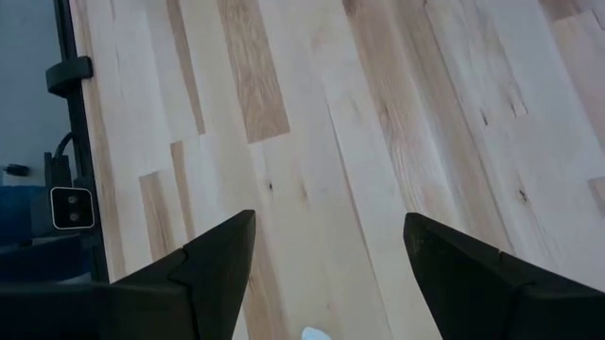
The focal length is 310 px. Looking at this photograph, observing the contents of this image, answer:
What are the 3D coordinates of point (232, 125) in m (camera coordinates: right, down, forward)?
(-0.076, -0.049, 0.327)

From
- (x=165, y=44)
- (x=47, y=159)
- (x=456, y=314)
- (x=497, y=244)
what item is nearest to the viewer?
(x=456, y=314)

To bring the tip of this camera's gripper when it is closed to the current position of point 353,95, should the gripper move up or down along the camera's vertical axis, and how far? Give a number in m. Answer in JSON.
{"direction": "up", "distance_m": 0.095}

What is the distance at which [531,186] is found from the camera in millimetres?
272

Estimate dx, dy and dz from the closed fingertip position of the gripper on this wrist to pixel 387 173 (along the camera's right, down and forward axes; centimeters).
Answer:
(7.0, -1.6, 18.6)

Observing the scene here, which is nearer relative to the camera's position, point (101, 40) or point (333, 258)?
point (333, 258)

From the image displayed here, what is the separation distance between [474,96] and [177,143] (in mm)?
307

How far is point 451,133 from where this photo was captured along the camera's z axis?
0.950ft

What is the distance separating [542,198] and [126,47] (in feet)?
1.527

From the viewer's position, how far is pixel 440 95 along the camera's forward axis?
0.296m

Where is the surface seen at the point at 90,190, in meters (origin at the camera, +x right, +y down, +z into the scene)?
(-0.237, 0.021, 0.338)

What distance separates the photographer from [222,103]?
33.2 cm

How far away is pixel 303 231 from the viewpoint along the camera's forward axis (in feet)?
0.987

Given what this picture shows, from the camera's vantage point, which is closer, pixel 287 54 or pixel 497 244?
pixel 497 244

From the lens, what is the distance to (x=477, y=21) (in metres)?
0.298

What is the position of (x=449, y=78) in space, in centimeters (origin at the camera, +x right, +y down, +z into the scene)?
(14.2, -9.0, 29.6)

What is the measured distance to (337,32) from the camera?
1.053ft

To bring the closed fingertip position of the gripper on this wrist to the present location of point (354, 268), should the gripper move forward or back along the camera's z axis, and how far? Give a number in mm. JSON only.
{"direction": "forward", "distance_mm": 179}

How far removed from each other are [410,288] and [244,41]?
0.305 m

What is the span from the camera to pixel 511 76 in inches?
11.29

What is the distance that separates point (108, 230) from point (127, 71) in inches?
7.27

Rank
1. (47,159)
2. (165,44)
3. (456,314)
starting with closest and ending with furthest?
(456,314), (47,159), (165,44)

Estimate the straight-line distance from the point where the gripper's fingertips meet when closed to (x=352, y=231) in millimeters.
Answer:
192

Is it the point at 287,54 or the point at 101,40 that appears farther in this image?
the point at 101,40

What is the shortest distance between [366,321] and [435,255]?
0.228 meters

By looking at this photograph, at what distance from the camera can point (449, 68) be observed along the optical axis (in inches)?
11.71

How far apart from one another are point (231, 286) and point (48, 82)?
0.426 m
